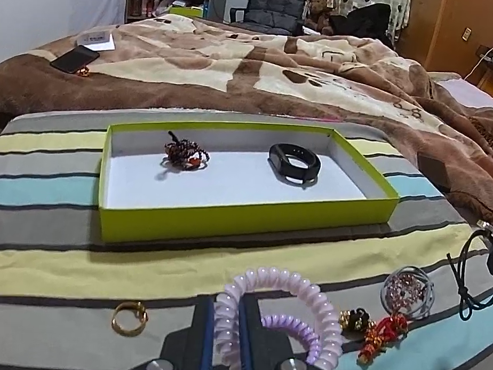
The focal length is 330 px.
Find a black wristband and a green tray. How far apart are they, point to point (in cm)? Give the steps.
Black wristband: pixel (294, 163), depth ≈ 36.5 cm
Green tray: pixel (245, 218), depth ≈ 25.6 cm
Gap across the image ≈ 8.9 cm
Depth gap = 36.5 - 25.6 = 10.9 cm
Distance = sqrt(gap across the image^2 + depth gap^2) = sqrt(8.9^2 + 10.9^2) = 14.1 cm
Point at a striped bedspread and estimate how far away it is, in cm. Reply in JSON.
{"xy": [16, 269], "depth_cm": 20.5}
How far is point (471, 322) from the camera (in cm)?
21.9
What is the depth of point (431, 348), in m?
0.198
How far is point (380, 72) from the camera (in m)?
1.099
